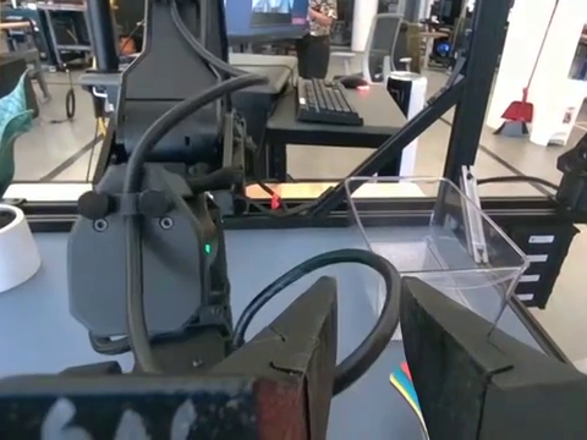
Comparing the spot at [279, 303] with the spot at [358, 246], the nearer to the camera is the spot at [279, 303].
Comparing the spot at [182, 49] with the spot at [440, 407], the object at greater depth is the spot at [182, 49].
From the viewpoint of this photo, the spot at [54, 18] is one hundred eighty-seven inches away.
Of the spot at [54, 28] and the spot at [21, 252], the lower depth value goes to the spot at [21, 252].
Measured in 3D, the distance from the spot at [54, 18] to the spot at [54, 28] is four inches.
